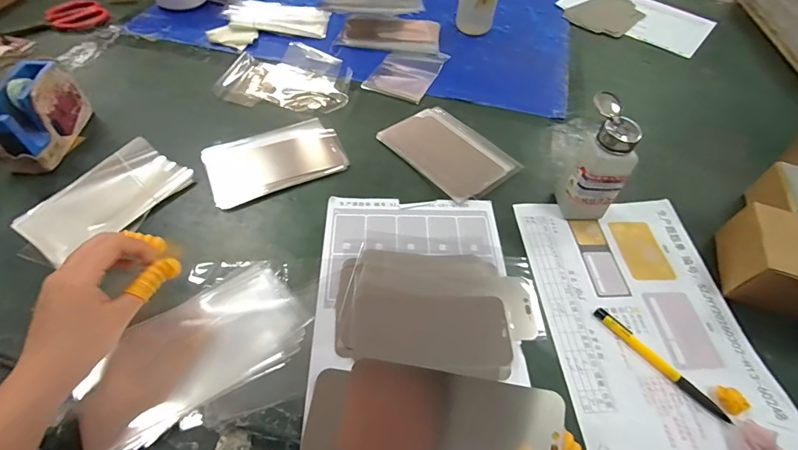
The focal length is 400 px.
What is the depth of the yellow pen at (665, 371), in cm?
39.2
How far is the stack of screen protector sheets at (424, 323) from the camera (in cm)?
42.4
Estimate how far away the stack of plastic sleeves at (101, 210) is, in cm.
47.8
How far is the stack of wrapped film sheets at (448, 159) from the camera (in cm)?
56.6
